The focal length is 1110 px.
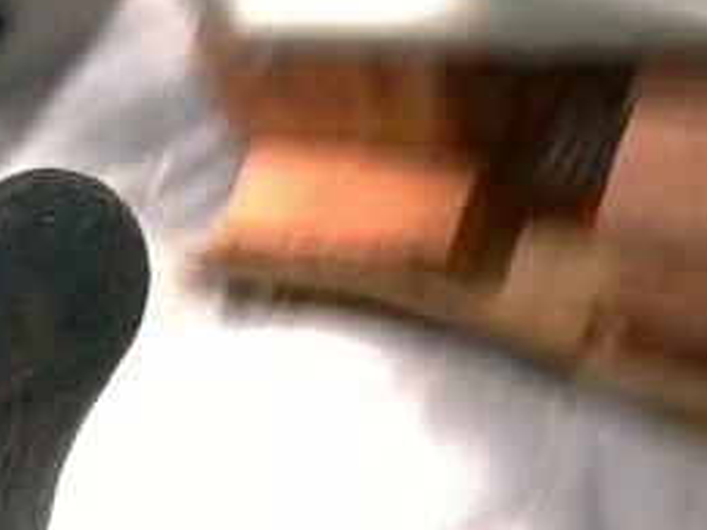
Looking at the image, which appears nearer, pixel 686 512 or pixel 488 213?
pixel 686 512

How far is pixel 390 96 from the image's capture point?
88.9 cm

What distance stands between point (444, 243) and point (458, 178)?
0.06m

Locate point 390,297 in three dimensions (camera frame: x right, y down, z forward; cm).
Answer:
(3.1, 2.6, 93.0)

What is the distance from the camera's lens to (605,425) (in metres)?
0.87

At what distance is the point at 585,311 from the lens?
0.90m

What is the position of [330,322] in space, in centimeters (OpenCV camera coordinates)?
(-2.0, 4.8, 97.2)

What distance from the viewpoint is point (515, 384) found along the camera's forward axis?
2.952 feet

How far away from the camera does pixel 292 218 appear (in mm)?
948

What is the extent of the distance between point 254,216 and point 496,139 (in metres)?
0.22

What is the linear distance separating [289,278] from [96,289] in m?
0.86

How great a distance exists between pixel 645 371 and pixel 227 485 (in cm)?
34.3

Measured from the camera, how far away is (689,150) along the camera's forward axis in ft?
2.47

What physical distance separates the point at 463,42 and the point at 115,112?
498 mm

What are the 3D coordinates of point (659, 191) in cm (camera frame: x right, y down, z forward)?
(20.5, -4.9, 74.1)

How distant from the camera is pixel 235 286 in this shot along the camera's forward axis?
1.02 m

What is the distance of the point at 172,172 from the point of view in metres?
1.10

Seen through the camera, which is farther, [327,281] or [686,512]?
[327,281]

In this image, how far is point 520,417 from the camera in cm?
88.6

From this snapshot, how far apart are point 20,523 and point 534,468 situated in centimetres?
81.1
